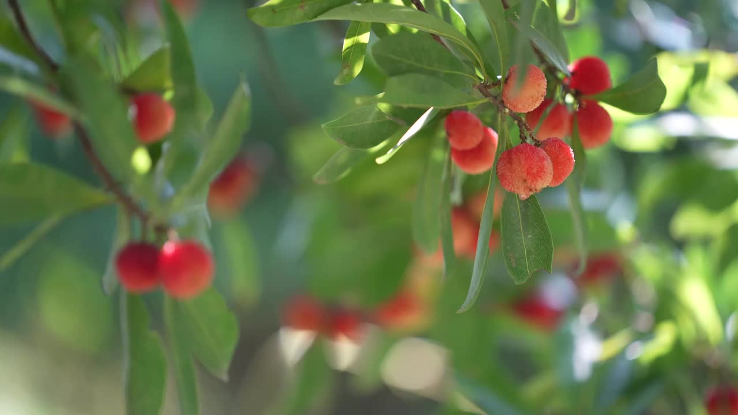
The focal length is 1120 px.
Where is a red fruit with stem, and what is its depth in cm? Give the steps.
Pixel: (524, 170)
Opposite edges: (497, 171), (553, 168)
Span in the image = √((553 − 497)² + (171 − 168)²) = 56 px
Actual span ≈ 1.7 cm
Distance from the camera = focal length × actual span / span in the image = 1120 × 1.7 / 56 = 34.0 cm
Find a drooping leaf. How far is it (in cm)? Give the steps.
Pixel: (526, 238)
Opposite edges: (519, 197), (530, 275)
Span in the image = √((530 − 519)² + (275 − 197)²) = 79 px
Actual span ≈ 2.5 cm
Distance from the camera = focal length × actual span / span in the image = 1120 × 2.5 / 79 = 35.4 cm
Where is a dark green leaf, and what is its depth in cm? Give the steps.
Pixel: (426, 92)
Opposite edges: (384, 88), (485, 100)
Span in the image = √((485 − 384)² + (100 − 88)²) = 102 px
Actual span ≈ 3.1 cm
Distance from the camera = focal length × actual span / span in the image = 1120 × 3.1 / 102 = 34.0 cm
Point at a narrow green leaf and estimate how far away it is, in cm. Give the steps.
Pixel: (486, 223)
Opposite edges: (467, 309), (503, 116)
Span in the image = √((503 − 467)² + (309 − 116)²) = 196 px
Actual span ≈ 5.9 cm
Distance from the camera = focal length × actual span / span in the image = 1120 × 5.9 / 196 = 33.7 cm
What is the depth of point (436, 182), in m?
0.406
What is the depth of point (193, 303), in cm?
46.3
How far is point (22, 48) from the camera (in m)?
0.461
